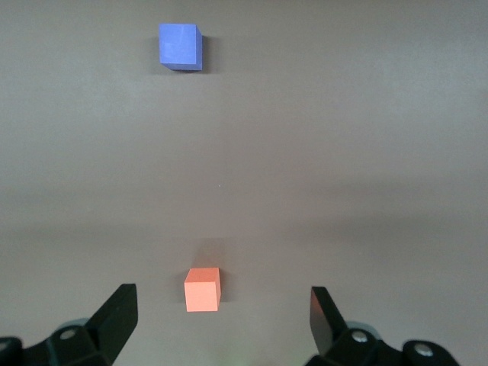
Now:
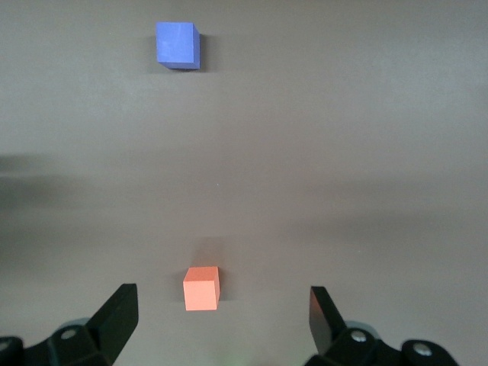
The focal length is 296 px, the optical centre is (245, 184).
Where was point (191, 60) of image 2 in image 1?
[194, 62]
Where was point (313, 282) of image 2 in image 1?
[314, 283]
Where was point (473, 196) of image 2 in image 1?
[474, 198]
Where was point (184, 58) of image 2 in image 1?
[186, 59]
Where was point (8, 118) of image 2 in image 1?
[10, 118]
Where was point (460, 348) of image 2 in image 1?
[461, 350]
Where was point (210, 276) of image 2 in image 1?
[211, 277]
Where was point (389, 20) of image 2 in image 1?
[391, 22]
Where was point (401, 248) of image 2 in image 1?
[402, 250]
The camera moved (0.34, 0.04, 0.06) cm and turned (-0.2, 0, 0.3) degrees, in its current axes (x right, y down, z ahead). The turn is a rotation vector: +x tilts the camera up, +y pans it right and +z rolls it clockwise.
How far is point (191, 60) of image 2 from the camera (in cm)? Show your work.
In image 1: (194, 62)
Lens distortion: small
Corrected for the turn = (194, 62) rotated by (0.2, 0, -0.3) degrees = (193, 61)
Parallax in x = 193 - 191 = 2 px, too small to triangulate
Depth by eye ≈ 47.6 cm
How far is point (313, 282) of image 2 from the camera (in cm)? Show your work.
In image 1: (314, 283)
Lens distortion: small
Corrected for the turn = (314, 283) rotated by (0.2, 0, -0.3) degrees = (314, 281)
Parallax in x = 314 - 313 = 1 px, too small to triangulate
Depth by eye ≈ 62.2 cm
